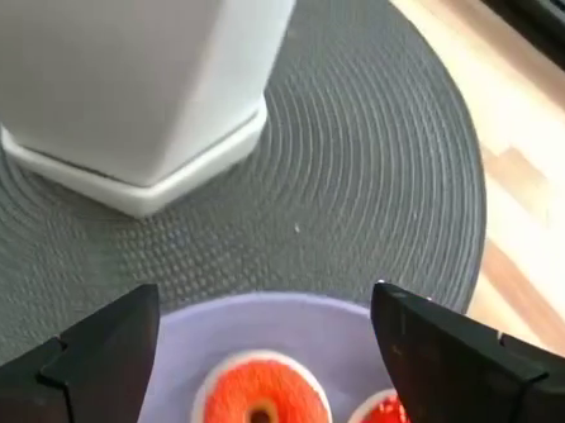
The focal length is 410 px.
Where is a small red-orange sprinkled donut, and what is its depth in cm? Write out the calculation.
Pixel: (260, 412)
Endpoints: (194, 403), (327, 403)
Size in pixels = 327 - 194 = 133 px
Real size ≈ 4.7 cm
Depth = focal length · real size / size in pixels = 410 · 4.7 / 133 = 14.5 cm
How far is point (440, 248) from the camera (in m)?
0.20
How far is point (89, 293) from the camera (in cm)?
18.2
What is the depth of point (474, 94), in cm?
23.9
